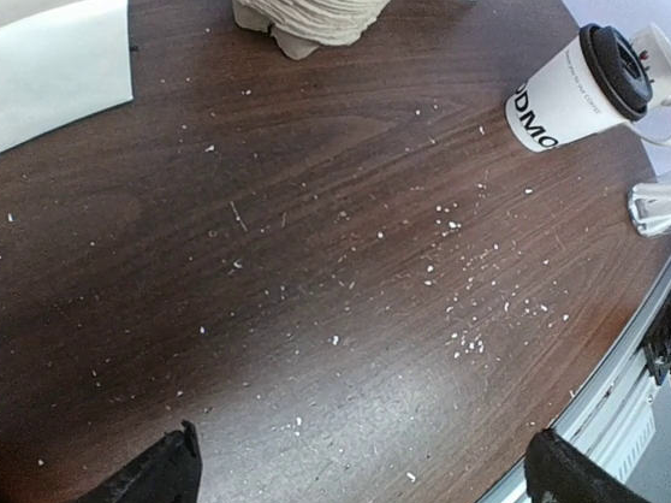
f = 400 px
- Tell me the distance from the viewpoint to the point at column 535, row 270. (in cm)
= 30.7
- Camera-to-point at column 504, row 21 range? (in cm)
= 39.1
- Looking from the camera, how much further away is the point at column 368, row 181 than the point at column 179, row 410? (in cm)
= 7.6
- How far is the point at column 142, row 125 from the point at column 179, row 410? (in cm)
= 15.7
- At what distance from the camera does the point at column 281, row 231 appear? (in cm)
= 22.9
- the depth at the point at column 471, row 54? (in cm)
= 34.3
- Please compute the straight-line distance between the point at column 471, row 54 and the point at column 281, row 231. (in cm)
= 26.6
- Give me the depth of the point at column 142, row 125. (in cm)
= 20.8
